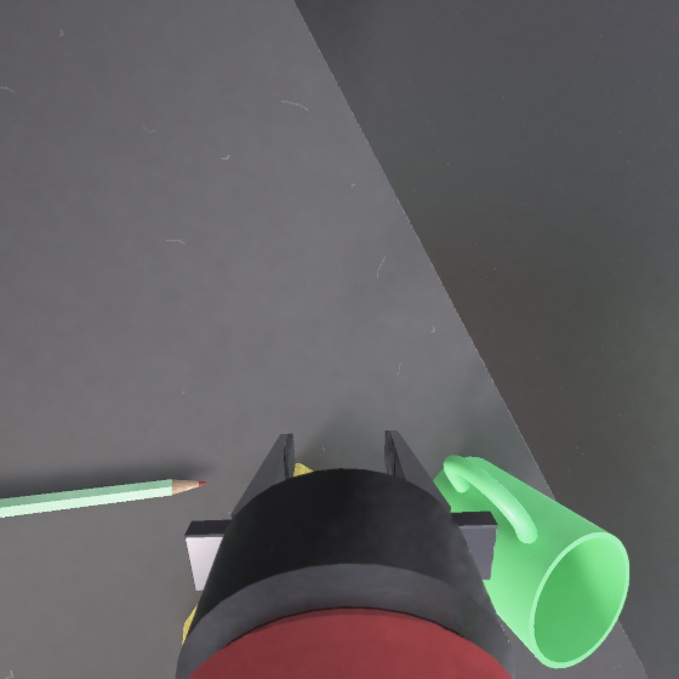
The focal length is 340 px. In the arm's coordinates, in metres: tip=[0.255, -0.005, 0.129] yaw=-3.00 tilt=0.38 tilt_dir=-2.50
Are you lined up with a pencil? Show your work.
Pencil: at (93, 496)
Spot straight below the gripper: (306, 408)
Error right in the picture ~ -0.108 m
Error up in the picture ~ -0.026 m
Picture right, in the arm's axes = (cos(yaw), sin(yaw)) = (cos(-3.00), sin(-3.00)) = (-0.990, -0.141)
Picture up, in the arm's axes = (-sin(yaw), cos(yaw)) = (0.141, -0.990)
Move = error right * picture right + error up * picture up = -0.108 * (-0.990, -0.141) + (-0.026) * (0.141, -0.990) = (0.103, 0.041) m
Goal = tip + move = (0.255, -0.005) + (0.103, 0.041) = (0.358, 0.036) m
Distance to move = sqrt(0.103**2 + 0.041**2) = 0.111 m
Lined up (within 0.02 m)? 0.111 >= 0.02, so no
